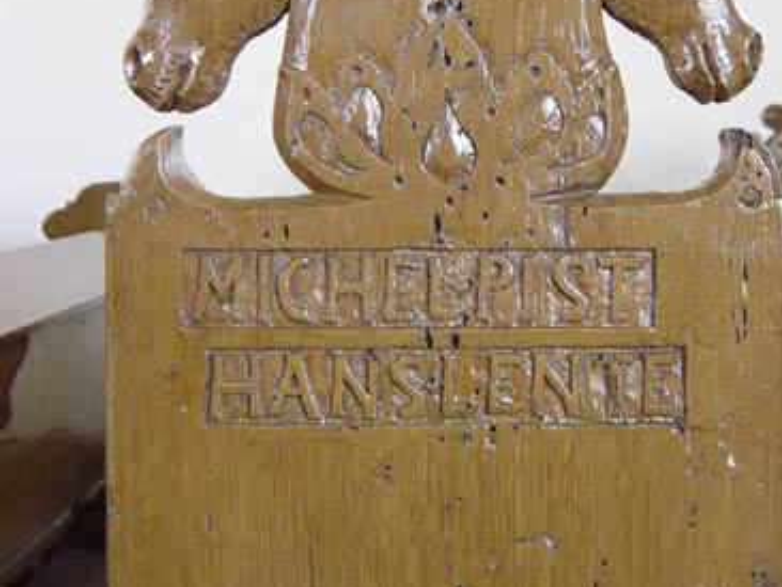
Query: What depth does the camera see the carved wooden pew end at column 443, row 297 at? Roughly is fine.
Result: About 94 centimetres
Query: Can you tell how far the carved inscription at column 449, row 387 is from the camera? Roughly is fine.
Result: About 94 centimetres
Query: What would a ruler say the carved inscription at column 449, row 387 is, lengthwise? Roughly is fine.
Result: About 27 centimetres
